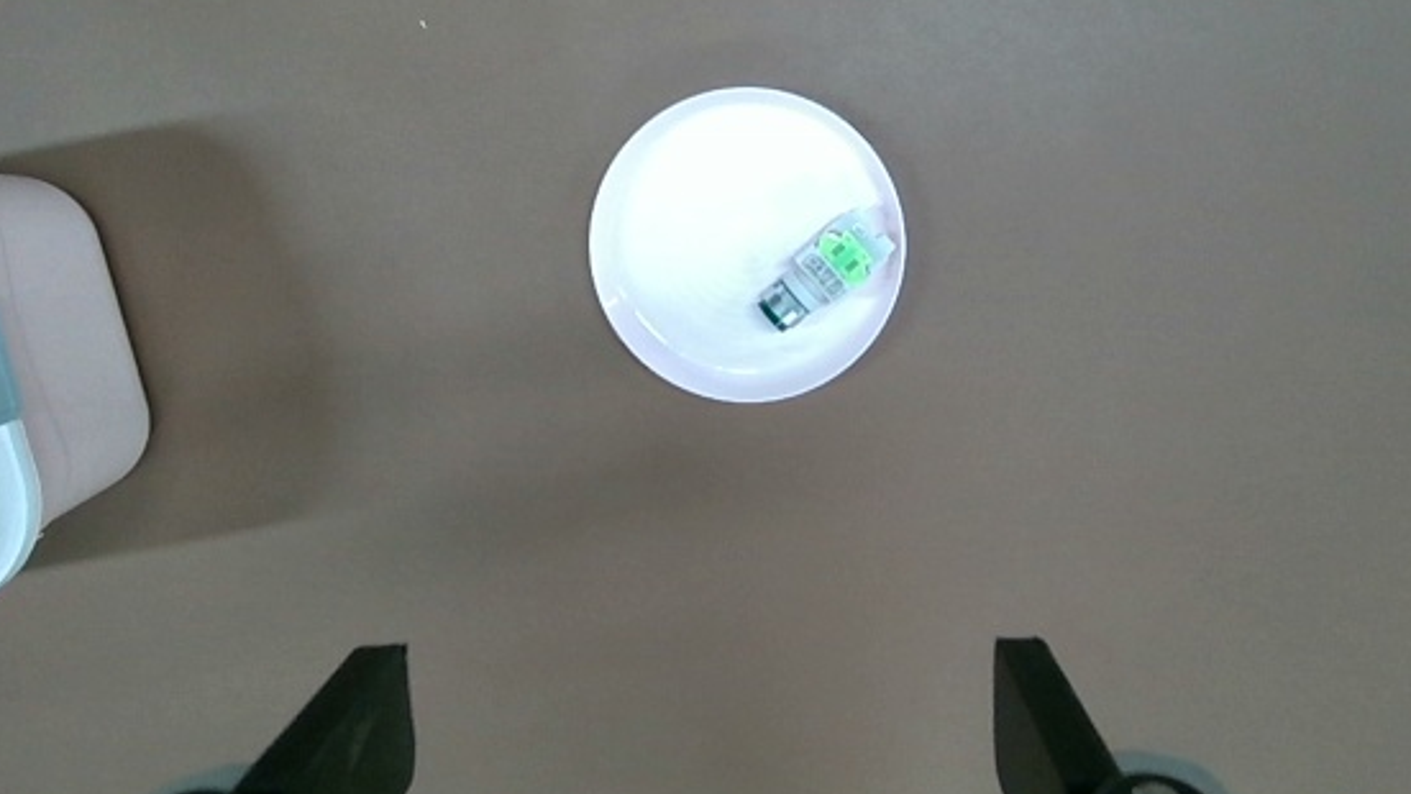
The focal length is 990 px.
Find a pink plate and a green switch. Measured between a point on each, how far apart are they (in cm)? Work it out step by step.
Pink plate: at (687, 229), depth: about 58.7 cm
Green switch: at (828, 267), depth: about 56.9 cm
Offset in the image plane: about 8.5 cm
Depth offset = 58.7 - 56.9 = 1.8 cm
Total distance = sqrt(offset in the image plane^2 + depth offset^2) = sqrt(8.5^2 + 1.8^2) = 8.7 cm
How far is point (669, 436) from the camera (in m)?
0.614
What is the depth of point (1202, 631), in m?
0.622
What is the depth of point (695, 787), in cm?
65.0
